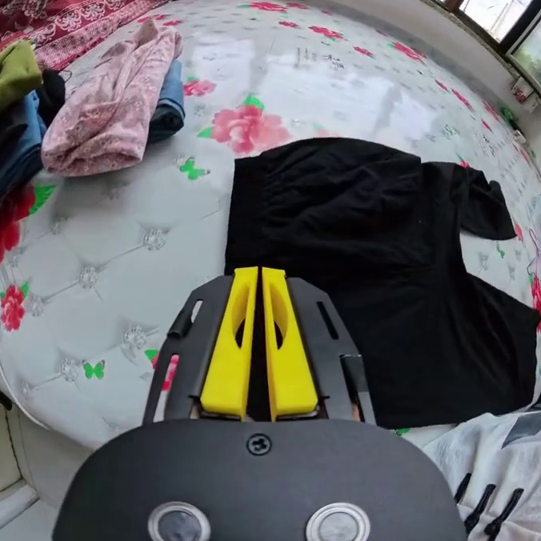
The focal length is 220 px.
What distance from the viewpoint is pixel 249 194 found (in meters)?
0.308

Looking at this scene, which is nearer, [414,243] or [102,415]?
[102,415]

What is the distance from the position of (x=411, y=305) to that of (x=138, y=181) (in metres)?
0.466

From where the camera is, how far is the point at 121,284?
0.862 ft

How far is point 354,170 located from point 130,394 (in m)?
0.466

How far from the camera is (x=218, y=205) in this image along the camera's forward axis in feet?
1.023

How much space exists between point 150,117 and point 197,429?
37.4 cm

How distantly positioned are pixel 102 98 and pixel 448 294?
24.68 inches

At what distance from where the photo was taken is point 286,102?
39.7cm

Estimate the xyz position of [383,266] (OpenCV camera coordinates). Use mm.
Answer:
(165, -7, 306)

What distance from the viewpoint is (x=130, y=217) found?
0.939 ft

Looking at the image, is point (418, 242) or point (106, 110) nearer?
point (106, 110)

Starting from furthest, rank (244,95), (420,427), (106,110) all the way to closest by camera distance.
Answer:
(244,95), (420,427), (106,110)

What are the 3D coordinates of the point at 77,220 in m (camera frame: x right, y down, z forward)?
(-0.303, -0.079, 0.270)

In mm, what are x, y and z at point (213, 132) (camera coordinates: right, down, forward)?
(-99, -244, 347)

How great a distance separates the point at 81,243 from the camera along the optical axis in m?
0.264

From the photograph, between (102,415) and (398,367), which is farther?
(398,367)

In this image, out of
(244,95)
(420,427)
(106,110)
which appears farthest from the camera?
(244,95)

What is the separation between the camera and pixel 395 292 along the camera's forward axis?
306mm

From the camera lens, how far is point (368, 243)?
30.6 centimetres

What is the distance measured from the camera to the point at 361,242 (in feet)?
1.005

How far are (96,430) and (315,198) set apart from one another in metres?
0.456

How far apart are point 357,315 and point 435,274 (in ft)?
0.556
